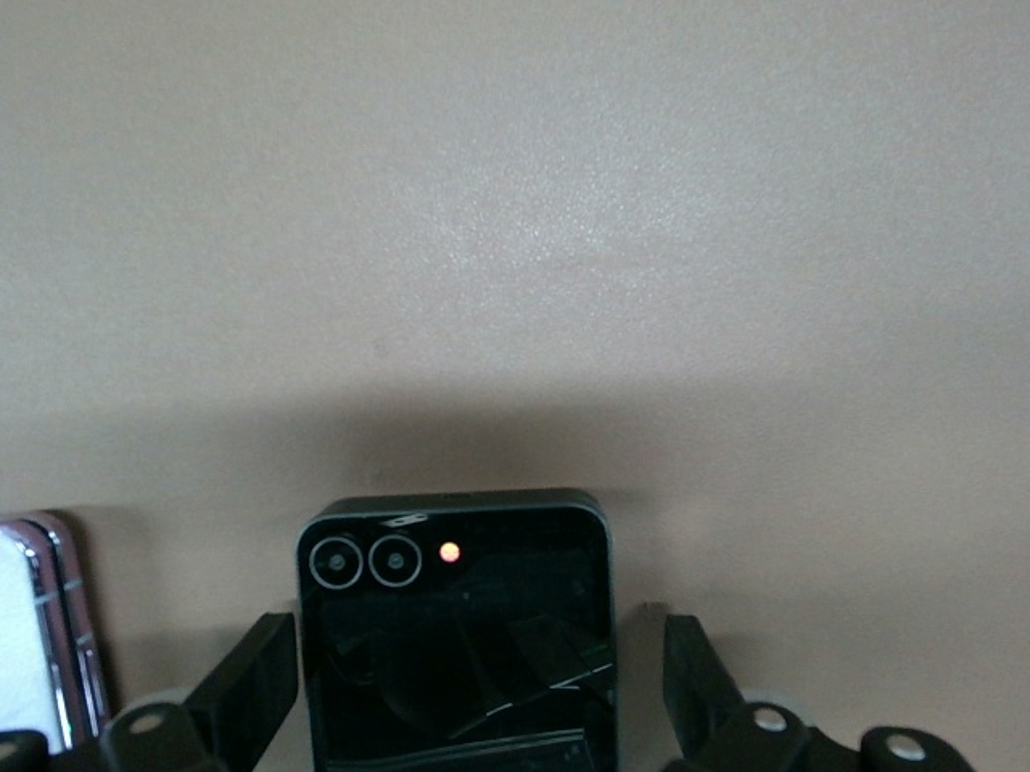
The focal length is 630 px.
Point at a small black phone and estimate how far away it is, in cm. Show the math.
Location: (459, 628)
Edges: (300, 632), (613, 632)
Apparent span = 613 - 300 = 313 px
Physical span ≈ 6.9 cm
Distance = focal length × physical span / apparent span = 630 × 6.9 / 313 = 13.9 cm
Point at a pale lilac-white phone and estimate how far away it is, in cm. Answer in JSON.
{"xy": [42, 628], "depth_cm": 13.7}
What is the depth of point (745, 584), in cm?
15.2
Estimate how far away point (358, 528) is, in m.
0.134
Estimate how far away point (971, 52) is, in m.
0.141
